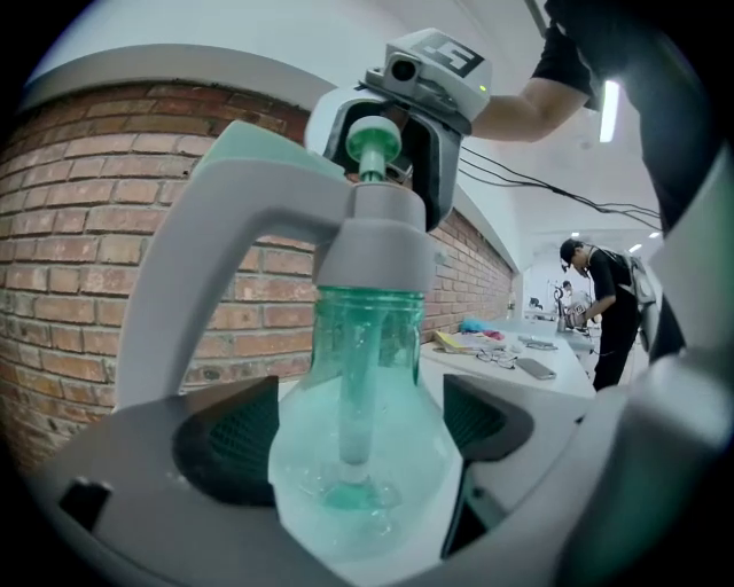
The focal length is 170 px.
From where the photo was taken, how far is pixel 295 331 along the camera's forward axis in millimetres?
372

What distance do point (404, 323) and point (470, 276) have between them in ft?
3.87

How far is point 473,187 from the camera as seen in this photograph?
0.68 metres

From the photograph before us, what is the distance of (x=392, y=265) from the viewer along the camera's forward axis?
6.4cm

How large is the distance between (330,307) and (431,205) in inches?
3.39

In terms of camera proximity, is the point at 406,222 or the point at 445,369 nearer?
the point at 406,222

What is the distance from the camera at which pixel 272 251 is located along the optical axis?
33.6 cm

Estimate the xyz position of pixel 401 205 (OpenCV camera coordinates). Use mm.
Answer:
(16, -38, 70)

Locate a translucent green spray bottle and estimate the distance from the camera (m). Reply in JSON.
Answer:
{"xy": [365, 391], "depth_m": 0.061}

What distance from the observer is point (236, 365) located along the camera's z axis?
293mm

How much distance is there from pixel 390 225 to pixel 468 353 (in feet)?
2.17

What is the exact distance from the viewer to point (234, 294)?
0.959ft

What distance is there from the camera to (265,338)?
0.33 m

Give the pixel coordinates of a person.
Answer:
(602, 298)

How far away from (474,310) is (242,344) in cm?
129.7

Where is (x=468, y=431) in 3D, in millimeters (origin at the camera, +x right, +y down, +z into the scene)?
(44, 59, 56)

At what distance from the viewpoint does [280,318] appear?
35.1 centimetres

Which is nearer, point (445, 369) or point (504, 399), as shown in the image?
point (504, 399)

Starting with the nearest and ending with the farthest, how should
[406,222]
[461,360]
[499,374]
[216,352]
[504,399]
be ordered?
[504,399]
[406,222]
[216,352]
[499,374]
[461,360]
